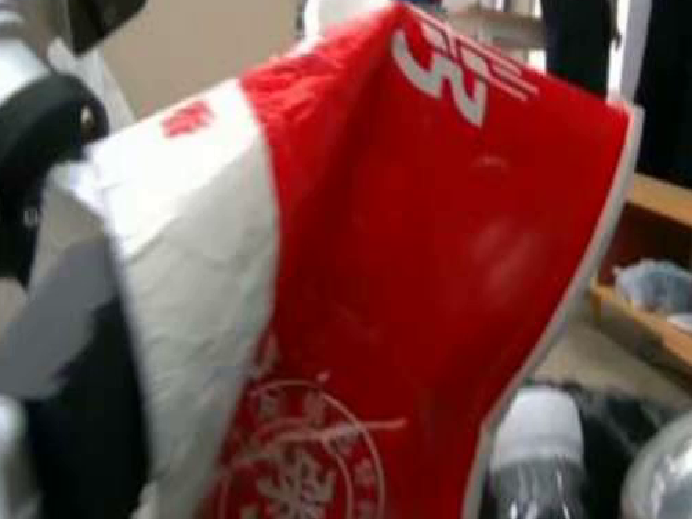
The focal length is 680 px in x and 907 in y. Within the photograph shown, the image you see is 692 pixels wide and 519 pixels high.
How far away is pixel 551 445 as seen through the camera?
0.220 m

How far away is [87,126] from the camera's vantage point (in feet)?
0.870

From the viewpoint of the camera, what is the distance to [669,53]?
2162 mm

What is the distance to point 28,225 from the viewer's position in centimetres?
25.7

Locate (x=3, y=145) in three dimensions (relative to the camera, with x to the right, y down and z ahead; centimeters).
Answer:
(-11.4, -3.0, 24.3)

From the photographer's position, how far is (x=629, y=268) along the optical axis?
5.300 feet

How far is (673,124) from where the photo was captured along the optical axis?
2177mm

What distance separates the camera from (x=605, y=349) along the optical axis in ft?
5.976

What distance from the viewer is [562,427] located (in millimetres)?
224

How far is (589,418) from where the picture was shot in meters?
0.231
